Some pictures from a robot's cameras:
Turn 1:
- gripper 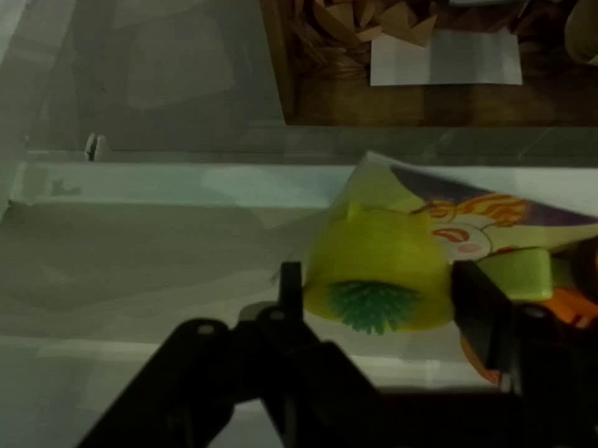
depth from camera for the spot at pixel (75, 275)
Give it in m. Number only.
0.278
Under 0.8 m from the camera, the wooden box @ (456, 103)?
yes
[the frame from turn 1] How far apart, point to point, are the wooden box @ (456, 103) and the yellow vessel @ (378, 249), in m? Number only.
0.284
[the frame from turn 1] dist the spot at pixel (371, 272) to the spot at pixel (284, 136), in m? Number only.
0.425
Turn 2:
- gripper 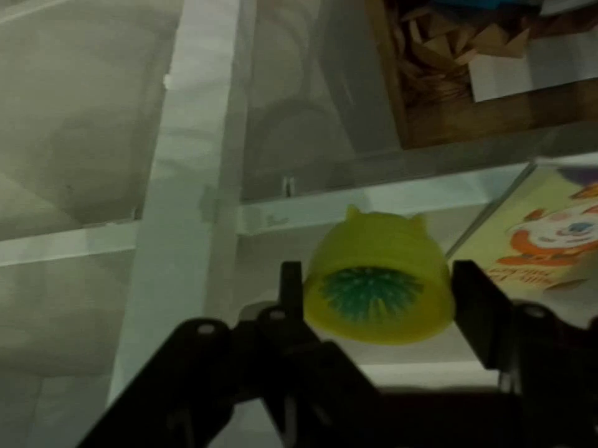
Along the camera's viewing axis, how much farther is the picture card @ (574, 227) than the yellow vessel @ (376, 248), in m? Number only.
0.075
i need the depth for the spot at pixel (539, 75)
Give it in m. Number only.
0.430
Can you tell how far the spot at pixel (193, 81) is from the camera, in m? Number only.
0.286
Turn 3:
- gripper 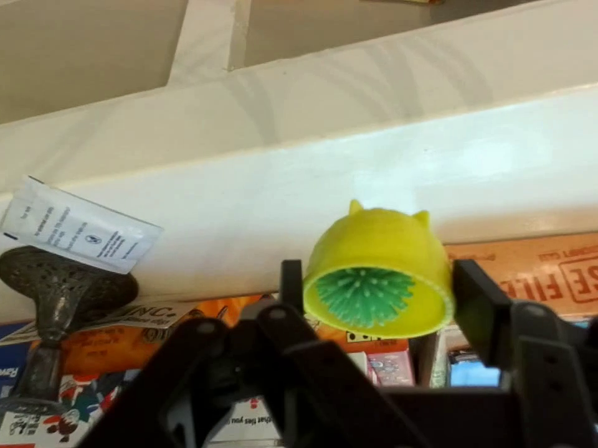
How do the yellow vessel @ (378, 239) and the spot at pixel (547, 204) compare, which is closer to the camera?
yellow vessel @ (378, 239)
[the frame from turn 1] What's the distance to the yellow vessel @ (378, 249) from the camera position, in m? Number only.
0.155
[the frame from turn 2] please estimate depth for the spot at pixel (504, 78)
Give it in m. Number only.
0.439
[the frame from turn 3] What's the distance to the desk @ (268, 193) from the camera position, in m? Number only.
0.245
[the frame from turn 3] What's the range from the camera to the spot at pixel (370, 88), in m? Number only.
0.223
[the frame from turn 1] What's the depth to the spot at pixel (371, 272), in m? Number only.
0.151
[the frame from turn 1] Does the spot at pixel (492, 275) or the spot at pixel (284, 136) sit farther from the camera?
spot at pixel (284, 136)
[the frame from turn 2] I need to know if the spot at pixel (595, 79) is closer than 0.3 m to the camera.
no
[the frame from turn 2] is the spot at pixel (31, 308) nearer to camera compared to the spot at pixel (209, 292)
no
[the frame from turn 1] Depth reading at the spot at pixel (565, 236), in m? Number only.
0.178
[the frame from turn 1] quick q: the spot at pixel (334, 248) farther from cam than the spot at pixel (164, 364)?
yes
